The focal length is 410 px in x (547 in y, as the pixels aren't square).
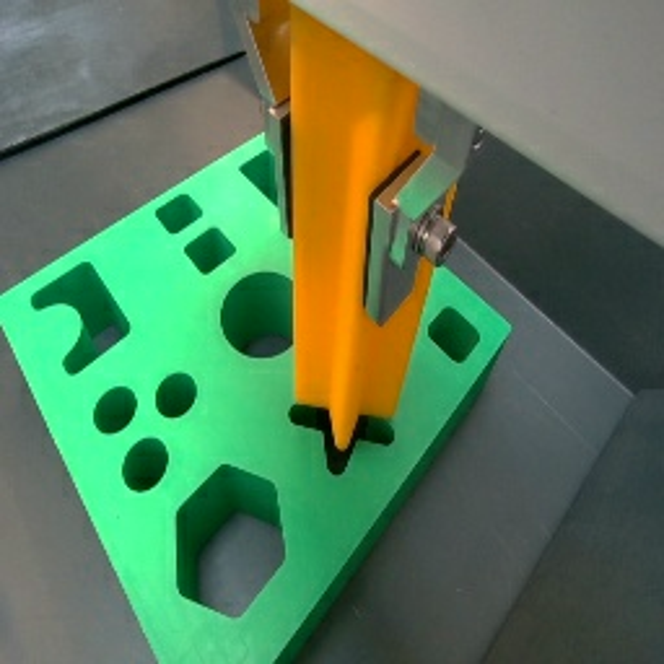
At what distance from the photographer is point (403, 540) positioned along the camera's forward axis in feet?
0.78

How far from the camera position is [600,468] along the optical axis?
25.6 centimetres

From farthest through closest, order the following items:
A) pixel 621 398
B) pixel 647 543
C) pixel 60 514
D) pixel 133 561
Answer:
1. pixel 621 398
2. pixel 60 514
3. pixel 647 543
4. pixel 133 561

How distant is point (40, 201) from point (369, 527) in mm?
364

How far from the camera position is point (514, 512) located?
24.9 cm

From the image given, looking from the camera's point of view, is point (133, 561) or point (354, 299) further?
point (133, 561)

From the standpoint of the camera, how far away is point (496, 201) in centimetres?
32.8

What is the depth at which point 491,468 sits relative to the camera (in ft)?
0.86

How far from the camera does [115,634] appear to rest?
0.21m

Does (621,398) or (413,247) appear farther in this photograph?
(621,398)

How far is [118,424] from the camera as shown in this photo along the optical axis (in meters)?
0.23

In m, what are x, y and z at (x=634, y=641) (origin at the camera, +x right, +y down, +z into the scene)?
(0.135, 0.102, 0.175)

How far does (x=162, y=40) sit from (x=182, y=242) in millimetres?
284

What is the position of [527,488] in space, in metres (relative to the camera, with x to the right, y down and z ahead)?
(0.130, 0.075, 0.256)

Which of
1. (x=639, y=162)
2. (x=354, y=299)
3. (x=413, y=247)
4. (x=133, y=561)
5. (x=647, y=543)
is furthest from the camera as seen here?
(x=647, y=543)

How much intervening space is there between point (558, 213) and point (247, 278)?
0.753 feet

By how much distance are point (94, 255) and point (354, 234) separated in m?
0.21

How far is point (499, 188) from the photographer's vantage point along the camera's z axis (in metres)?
0.32

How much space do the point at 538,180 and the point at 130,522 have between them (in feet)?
1.03

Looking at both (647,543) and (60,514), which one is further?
(60,514)

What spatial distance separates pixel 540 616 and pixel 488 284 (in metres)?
0.20

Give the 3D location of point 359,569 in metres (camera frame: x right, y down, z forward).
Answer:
(0.020, 0.101, 0.229)

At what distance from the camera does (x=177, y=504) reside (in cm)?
19.2
